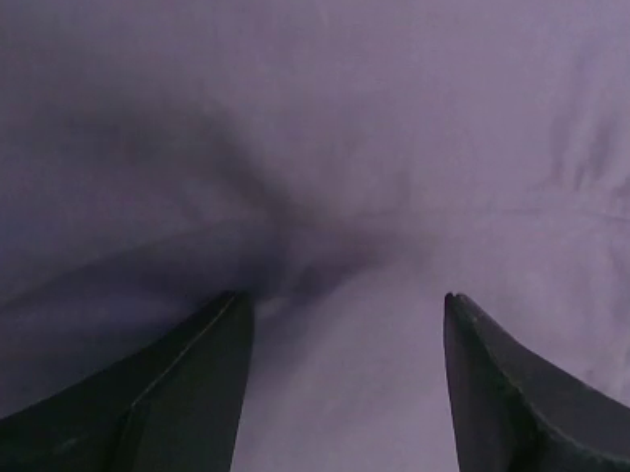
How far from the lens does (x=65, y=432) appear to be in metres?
0.074

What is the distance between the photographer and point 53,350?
0.448 ft

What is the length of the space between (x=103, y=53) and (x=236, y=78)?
0.090 feet

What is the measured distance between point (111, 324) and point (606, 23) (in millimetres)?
174

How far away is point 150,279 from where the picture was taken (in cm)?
14.2

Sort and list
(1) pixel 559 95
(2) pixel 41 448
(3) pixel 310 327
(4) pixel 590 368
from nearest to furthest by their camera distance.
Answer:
(2) pixel 41 448, (3) pixel 310 327, (1) pixel 559 95, (4) pixel 590 368

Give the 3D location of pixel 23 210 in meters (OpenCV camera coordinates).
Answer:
(-0.055, -0.005, 0.124)

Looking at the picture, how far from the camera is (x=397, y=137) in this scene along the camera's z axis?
16.5 centimetres

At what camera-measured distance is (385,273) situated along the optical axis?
0.587 feet

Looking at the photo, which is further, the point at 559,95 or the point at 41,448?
the point at 559,95

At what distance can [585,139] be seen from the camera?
0.208 m

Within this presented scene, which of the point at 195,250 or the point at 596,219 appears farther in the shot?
the point at 596,219

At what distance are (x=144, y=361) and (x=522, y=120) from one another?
0.451 ft

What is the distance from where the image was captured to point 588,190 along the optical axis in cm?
21.8

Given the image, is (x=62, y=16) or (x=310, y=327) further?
(x=310, y=327)

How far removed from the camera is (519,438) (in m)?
0.073

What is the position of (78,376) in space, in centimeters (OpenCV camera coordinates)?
(-5.0, 3.0, 14.1)

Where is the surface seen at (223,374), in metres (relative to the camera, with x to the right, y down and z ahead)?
(-0.017, 0.026, 0.125)

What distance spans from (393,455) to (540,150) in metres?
0.110

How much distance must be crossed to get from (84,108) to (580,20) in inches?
5.91

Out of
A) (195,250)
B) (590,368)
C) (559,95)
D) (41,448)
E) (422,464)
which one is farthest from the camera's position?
(590,368)

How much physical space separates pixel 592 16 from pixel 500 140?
0.053 m

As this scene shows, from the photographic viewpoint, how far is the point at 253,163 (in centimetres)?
14.5
